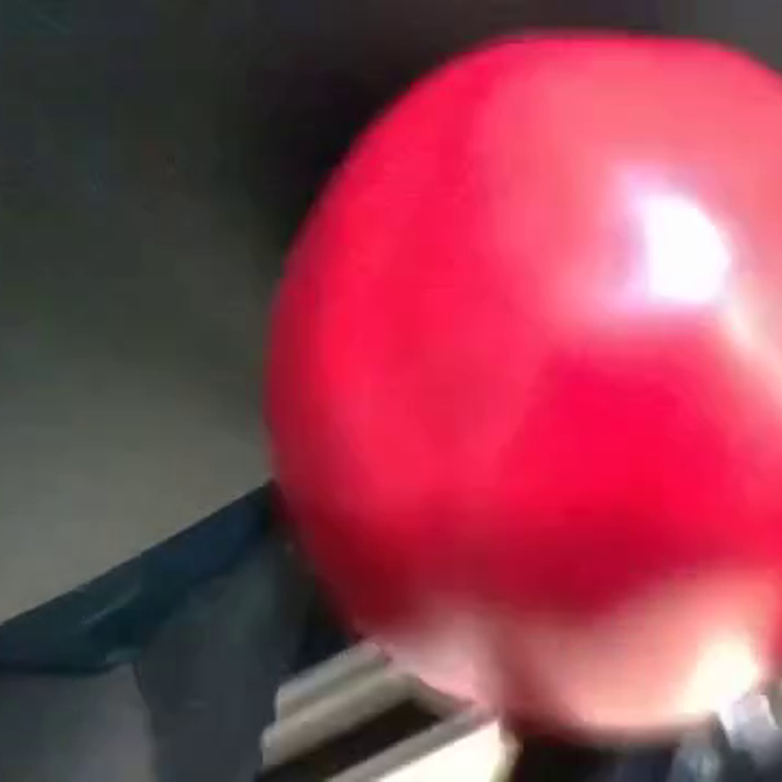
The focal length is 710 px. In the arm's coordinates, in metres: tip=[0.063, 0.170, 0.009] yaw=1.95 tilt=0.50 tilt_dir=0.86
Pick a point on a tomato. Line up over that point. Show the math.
Tomato: pixel (620, 372)
Where the gripper would land: (498, 354)
Error right in the image ≈ -0.003 m
Error up in the image ≈ 0.046 m (as if seen from straight overhead; perspective puts the point's pixel below the landing spot)
Image right, in the arm's axes = (cos(yaw), sin(yaw)) = (cos(1.95), sin(1.95)) = (-0.370, 0.929)
Image up, in the arm's axes = (-sin(yaw), cos(yaw)) = (-0.929, -0.370)
Move = error right × image right + error up × image up = -0.003 × (-0.370, 0.929) + 0.046 × (-0.929, -0.370) = (-0.042, -0.020) m
New position = tip + move = (0.063, 0.170) + (-0.042, -0.020) = (0.021, 0.150) m
Distance to move = √((-0.042)² + (-0.020)²) = 0.047 m
Lined up before moving (within 0.02 m)? 0.047 ≥ 0.02, so no
